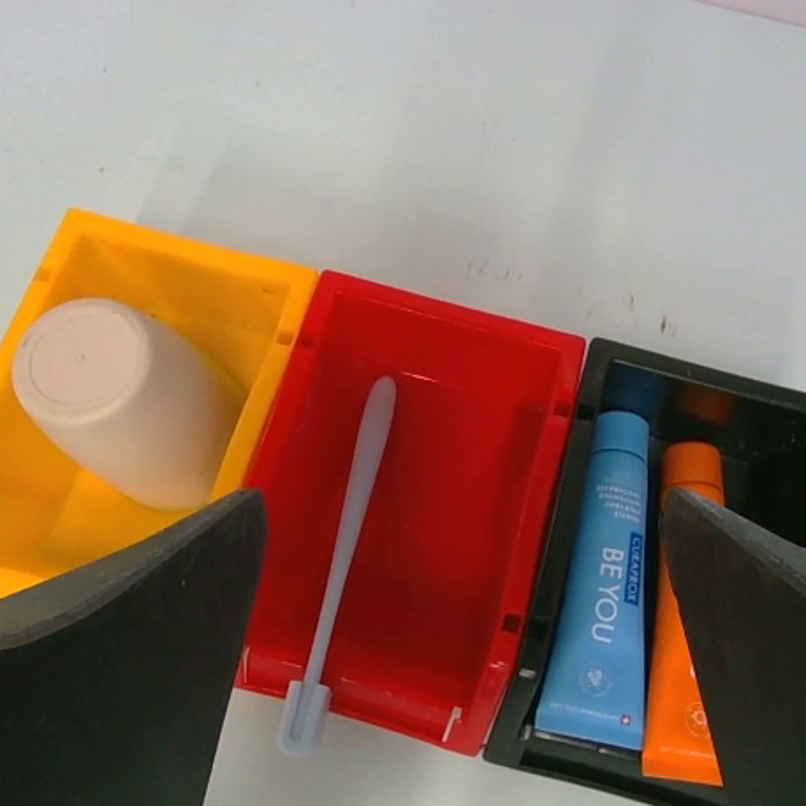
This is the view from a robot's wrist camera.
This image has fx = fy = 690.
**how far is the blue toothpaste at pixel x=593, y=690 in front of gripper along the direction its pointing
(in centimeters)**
1.3 cm ahead.

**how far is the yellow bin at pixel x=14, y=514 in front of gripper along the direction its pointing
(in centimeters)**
8.4 cm ahead.

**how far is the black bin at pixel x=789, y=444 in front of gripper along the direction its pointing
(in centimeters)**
11.3 cm ahead.

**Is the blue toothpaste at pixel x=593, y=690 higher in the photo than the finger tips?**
No.

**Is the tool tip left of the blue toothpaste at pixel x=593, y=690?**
Yes.

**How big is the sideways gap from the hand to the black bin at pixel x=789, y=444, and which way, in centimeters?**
Should be 15.0 cm to the right.

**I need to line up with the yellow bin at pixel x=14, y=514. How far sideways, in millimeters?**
Just about 206 mm to the left.

